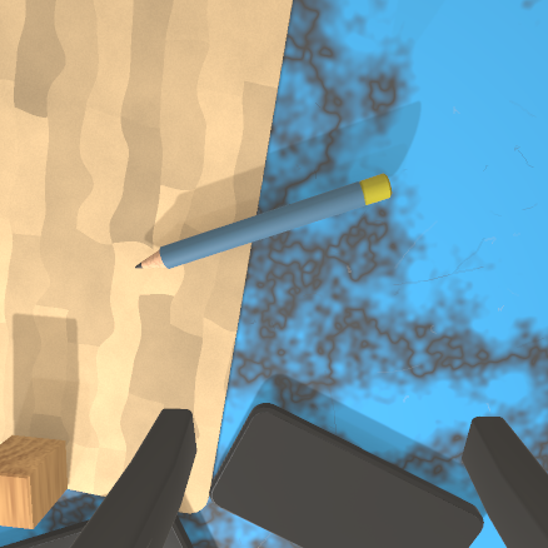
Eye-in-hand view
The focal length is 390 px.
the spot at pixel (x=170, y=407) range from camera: 0.213 m.
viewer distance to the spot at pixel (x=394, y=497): 0.204 m.
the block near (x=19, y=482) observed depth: 0.193 m.
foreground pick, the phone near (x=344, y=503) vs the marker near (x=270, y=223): The marker.
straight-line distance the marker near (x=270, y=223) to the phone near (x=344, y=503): 0.155 m.
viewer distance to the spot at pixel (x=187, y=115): 0.186 m.
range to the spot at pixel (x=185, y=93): 0.184 m.
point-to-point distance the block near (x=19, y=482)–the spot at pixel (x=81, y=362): 0.062 m.
